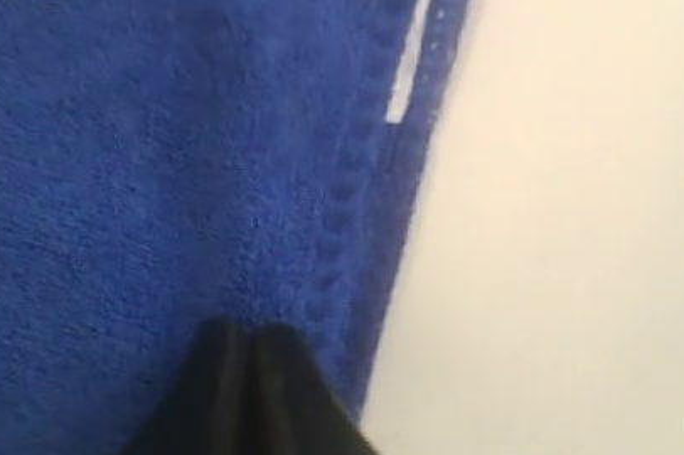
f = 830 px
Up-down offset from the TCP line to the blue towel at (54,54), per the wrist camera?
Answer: Up: 4.2 cm
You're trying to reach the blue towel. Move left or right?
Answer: Left
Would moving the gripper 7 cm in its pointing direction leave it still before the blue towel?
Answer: No
